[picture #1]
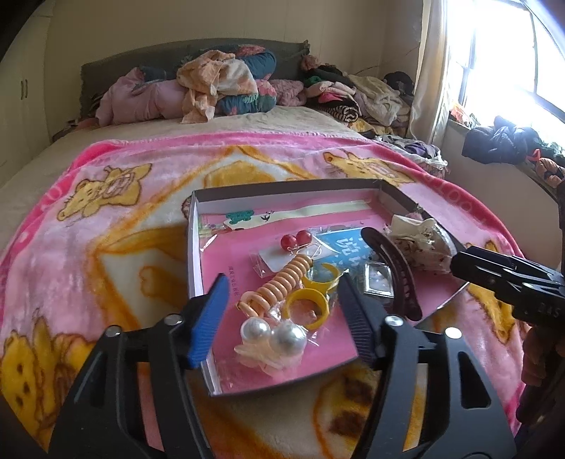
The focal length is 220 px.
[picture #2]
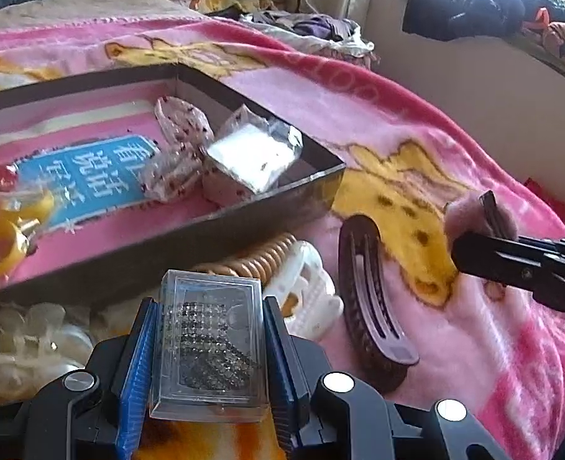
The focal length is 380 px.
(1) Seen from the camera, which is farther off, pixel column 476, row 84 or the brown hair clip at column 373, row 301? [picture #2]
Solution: pixel column 476, row 84
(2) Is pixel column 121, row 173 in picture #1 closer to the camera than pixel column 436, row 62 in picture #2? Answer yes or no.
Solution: yes
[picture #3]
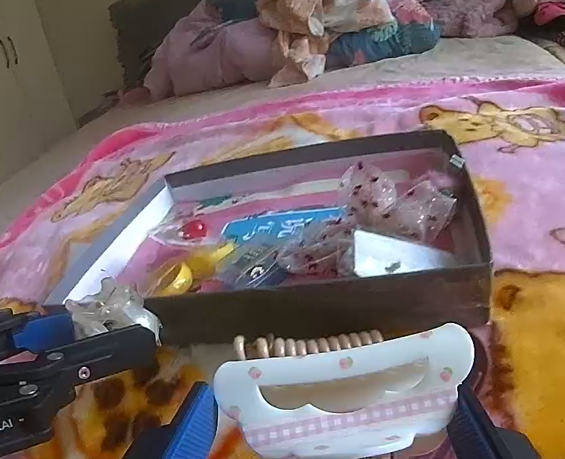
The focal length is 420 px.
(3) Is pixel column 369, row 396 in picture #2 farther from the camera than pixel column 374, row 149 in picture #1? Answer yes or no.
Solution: no
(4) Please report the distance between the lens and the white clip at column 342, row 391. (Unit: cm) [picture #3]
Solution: 11
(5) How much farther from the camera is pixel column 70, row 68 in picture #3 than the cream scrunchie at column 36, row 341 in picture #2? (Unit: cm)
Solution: 250
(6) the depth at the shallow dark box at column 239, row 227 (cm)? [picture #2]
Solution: 21
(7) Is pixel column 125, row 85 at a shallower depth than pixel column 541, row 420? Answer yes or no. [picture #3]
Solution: no
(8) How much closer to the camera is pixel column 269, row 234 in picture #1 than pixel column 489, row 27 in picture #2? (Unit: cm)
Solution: 98
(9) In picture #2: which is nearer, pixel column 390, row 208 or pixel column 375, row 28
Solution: pixel column 390, row 208
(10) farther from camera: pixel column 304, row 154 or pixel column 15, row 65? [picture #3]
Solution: pixel column 15, row 65
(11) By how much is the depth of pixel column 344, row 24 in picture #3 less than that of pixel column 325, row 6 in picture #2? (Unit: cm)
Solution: 50
